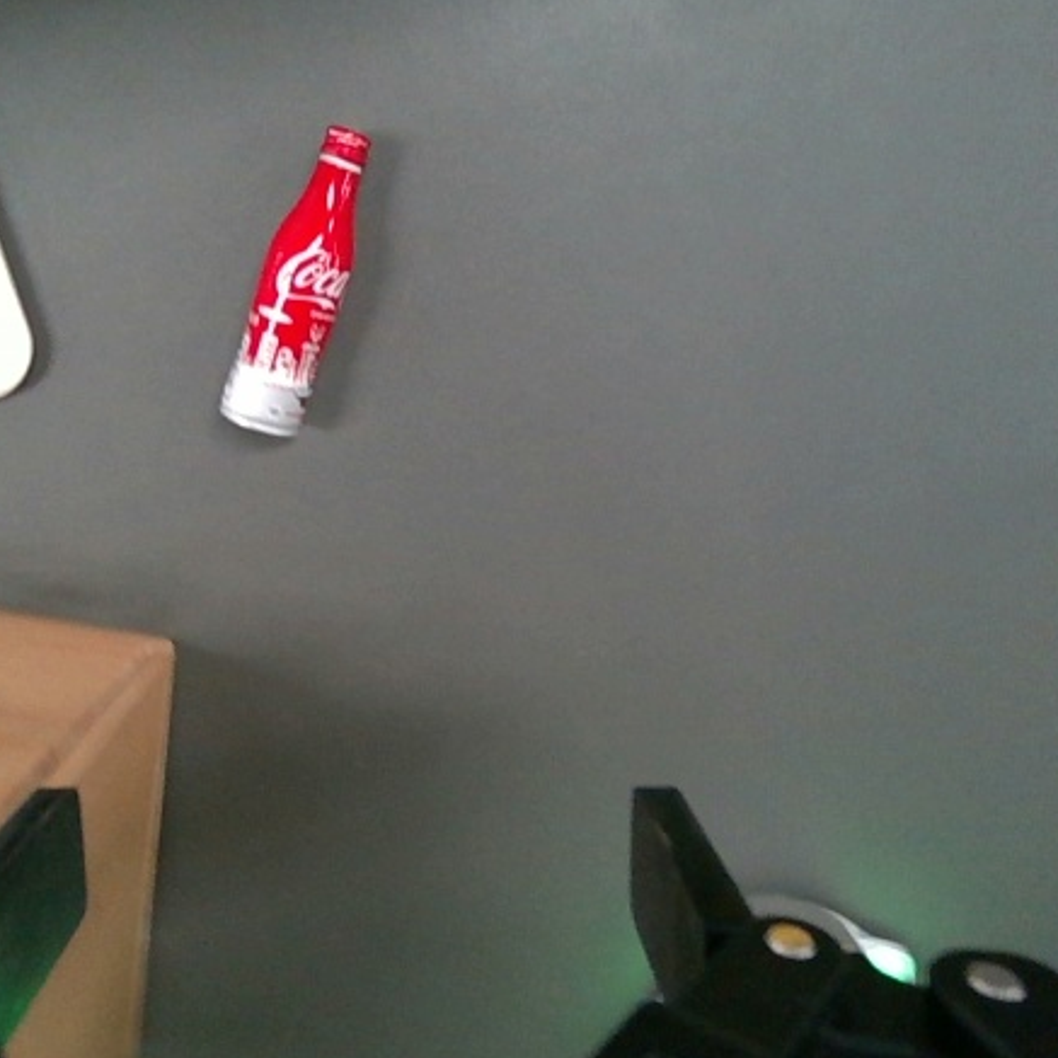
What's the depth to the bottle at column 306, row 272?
I'd estimate 55.0 centimeters.
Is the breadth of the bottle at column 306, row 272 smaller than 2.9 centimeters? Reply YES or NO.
NO
